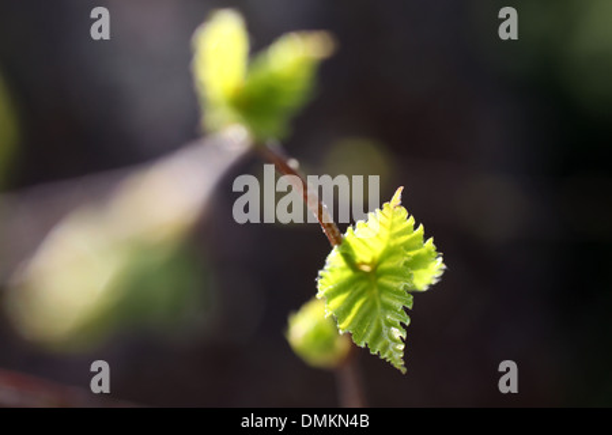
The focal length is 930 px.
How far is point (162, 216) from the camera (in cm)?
17.1
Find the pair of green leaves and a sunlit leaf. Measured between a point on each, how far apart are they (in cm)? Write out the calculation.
Pair of green leaves: at (255, 78), depth ~ 13.1 cm
Sunlit leaf: at (221, 65), depth ~ 12.6 cm
Difference in the image plane ~ 0.4 cm
Depth difference = 13.1 - 12.6 = 0.5 cm
Total distance = sqrt(difference in the image plane**2 + depth difference**2) = sqrt(0.4**2 + 0.5**2) = 0.6 cm
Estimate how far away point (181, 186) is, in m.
0.176
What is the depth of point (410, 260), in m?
0.085
